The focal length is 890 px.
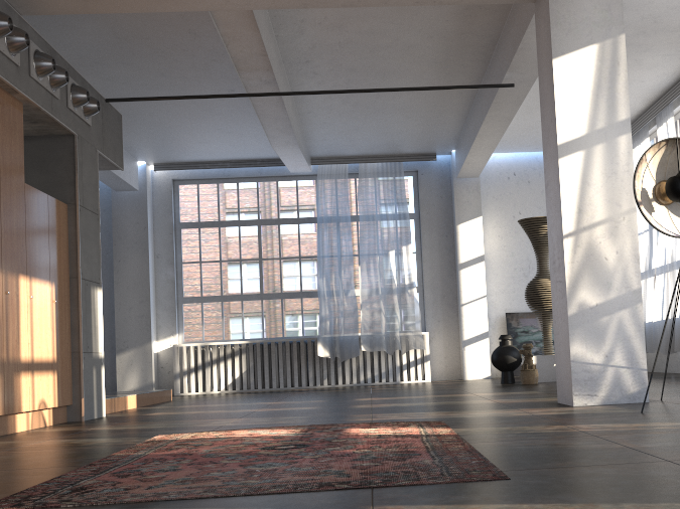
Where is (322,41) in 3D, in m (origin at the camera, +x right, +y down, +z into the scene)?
(-0.18, -2.35, 10.06)

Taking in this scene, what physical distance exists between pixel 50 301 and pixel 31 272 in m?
0.48

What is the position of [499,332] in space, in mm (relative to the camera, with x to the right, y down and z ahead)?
(2799, 1373, 15486)

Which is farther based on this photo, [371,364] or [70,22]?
[371,364]

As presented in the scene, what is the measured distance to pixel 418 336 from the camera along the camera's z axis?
14669 millimetres

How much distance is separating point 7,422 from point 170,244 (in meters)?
8.83

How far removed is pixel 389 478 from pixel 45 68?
583 cm

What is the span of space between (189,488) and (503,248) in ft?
42.4

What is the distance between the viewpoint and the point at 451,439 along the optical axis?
453cm

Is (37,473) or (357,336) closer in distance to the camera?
(37,473)

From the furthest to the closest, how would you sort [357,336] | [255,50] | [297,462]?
[357,336]
[255,50]
[297,462]

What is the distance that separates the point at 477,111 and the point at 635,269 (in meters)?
5.96

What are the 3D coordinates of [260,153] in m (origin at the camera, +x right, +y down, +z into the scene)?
(-1.31, -1.68, 15.22)

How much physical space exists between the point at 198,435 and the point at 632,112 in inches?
388

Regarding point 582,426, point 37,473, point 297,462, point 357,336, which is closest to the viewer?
point 297,462

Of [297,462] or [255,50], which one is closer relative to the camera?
[297,462]

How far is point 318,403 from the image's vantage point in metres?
9.32

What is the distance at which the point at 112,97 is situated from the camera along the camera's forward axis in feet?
39.1

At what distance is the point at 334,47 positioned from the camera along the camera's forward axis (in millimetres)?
10255

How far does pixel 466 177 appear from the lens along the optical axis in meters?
15.2

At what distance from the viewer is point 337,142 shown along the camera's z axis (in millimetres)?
14607

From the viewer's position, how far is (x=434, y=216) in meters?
15.8

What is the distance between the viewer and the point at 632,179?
6754 mm
